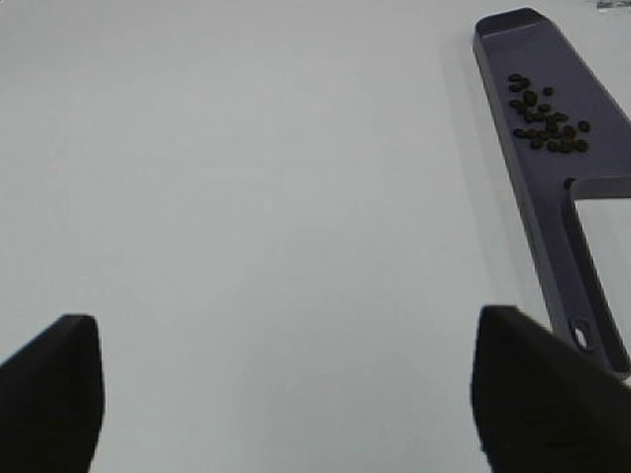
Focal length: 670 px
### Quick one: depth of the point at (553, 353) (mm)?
102 mm.

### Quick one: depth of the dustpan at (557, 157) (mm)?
500 mm.

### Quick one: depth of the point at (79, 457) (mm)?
109 mm.

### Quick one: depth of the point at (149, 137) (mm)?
526 mm.

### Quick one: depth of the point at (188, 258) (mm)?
452 mm.

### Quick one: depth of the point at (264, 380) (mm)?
397 mm.

